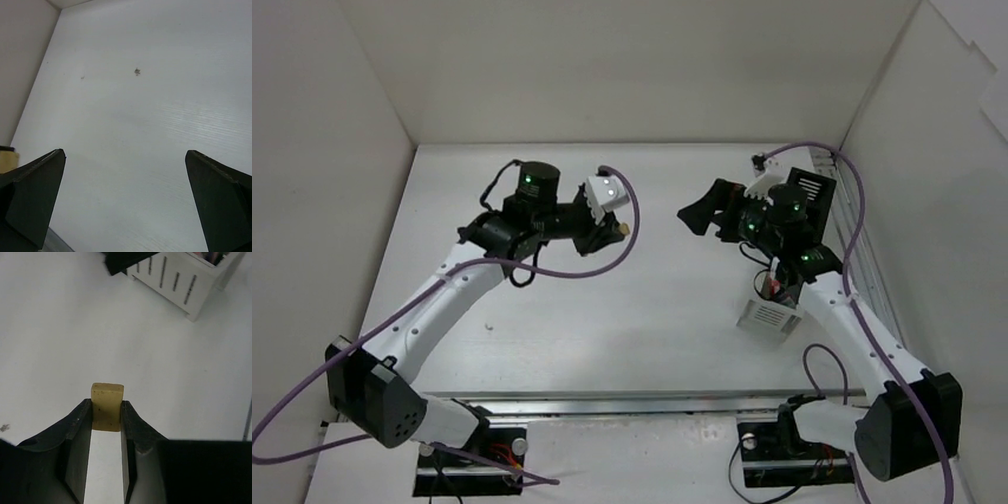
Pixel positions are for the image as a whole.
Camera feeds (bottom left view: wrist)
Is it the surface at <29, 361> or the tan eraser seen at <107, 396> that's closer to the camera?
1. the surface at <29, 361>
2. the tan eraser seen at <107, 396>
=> 2.
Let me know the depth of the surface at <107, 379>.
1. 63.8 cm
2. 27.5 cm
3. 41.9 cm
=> 3.
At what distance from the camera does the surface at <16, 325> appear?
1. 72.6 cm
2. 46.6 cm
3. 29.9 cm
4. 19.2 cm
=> 2.
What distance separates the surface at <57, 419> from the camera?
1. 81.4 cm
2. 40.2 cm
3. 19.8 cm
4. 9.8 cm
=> 2.
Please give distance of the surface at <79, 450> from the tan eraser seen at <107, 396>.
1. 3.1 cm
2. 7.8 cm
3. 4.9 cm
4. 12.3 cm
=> 3.
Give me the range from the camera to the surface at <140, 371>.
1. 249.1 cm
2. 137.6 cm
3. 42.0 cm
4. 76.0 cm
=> 3.
